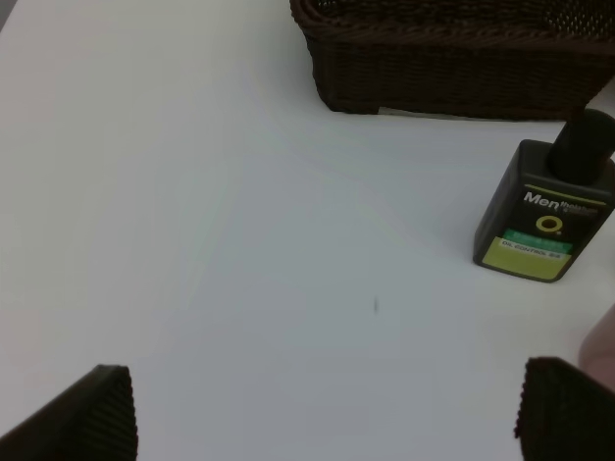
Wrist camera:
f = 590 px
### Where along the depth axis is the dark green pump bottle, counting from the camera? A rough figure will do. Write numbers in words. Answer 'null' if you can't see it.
forty centimetres

